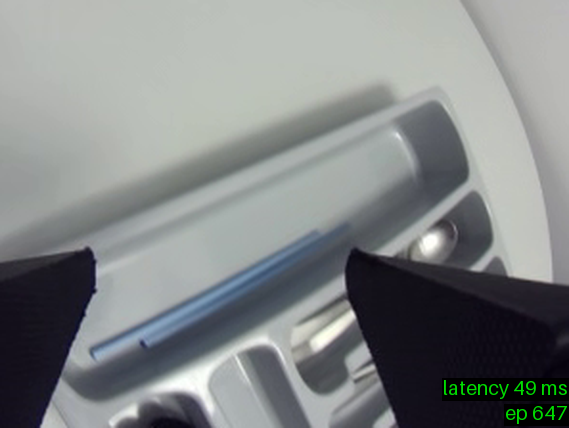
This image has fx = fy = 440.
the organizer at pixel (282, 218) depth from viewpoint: 12.1 inches
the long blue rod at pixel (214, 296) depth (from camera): 10.5 inches
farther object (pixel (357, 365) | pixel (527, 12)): Pixel (527, 12)
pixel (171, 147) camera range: 10.7 inches
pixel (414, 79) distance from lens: 16.9 inches
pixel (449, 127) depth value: 13.9 inches
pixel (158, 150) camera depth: 10.5 inches
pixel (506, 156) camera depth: 20.4 inches
